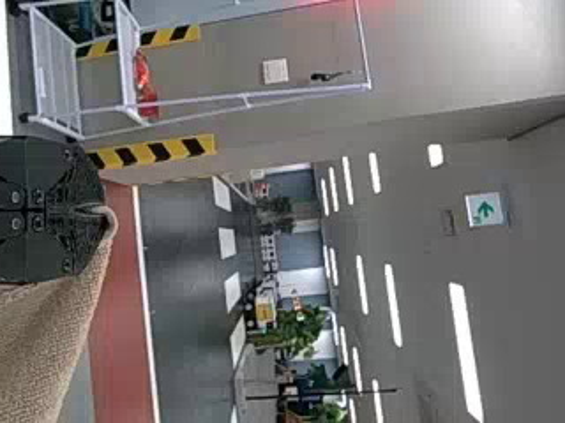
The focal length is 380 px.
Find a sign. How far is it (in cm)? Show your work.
Location: (486, 214)
Opposite edges: (468, 211), (502, 208)
Size in the image = sqrt((502 - 468)^2 + (211 - 208)^2) = 34 px
True size: about 22.4 cm
Depth = focal length * true size / size in the image = 380 * 22.4 / 34 = 250.4 cm
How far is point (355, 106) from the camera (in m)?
1.907
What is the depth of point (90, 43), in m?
2.118
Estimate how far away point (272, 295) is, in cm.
914.6
